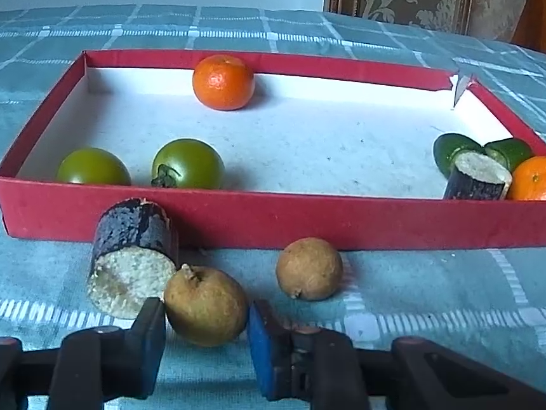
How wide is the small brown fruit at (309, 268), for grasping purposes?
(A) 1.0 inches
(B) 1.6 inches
(A) 1.0 inches

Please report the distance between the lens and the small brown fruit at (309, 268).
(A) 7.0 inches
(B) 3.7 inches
(A) 7.0 inches

